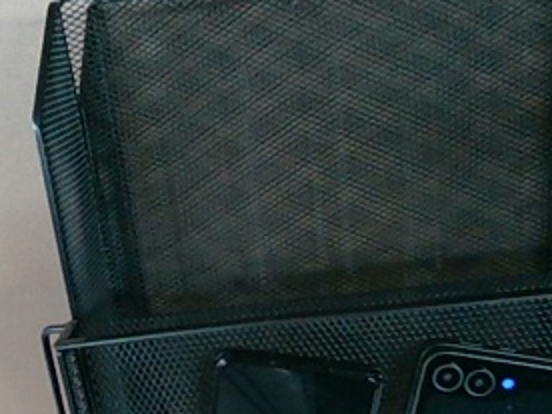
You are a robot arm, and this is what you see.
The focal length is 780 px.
the spot at <93, 73> depth (from camera) = 0.403 m.
the spot at <315, 53> z distance from camera = 0.429 m.
camera range to the spot at <57, 357> = 0.304 m.
